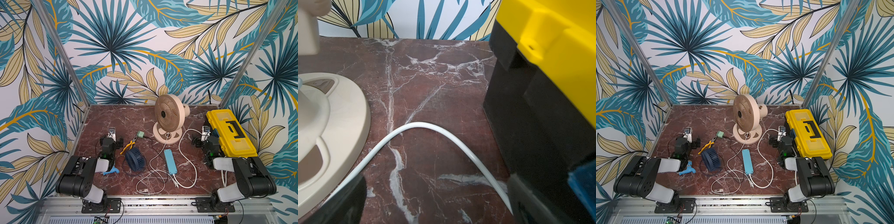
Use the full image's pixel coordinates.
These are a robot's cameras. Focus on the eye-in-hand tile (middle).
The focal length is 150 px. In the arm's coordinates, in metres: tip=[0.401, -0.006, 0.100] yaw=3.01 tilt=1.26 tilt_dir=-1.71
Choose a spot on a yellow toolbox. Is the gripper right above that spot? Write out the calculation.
Yellow toolbox: at (571, 71)
Where the gripper would land: (434, 212)
Gap right in the picture ≈ 0.071 m
Gap up in the picture ≈ 0.035 m
Picture right, in the arm's axes = (cos(yaw), sin(yaw)) = (cos(3.01), sin(3.01)) = (-0.991, 0.131)
Picture up, in the arm's axes = (-sin(yaw), cos(yaw)) = (-0.131, -0.991)
Move = gap right × picture right + gap up × picture up = 0.071 × (-0.991, 0.131) + 0.035 × (-0.131, -0.991) = (-0.075, -0.025) m
Goal = tip + move = (0.401, -0.006) + (-0.075, -0.025) = (0.326, -0.031) m
Distance to move = √((-0.075)² + (-0.025)²) = 0.079 m
Lined up (within 0.02 m)? 0.079 ≥ 0.02, so no
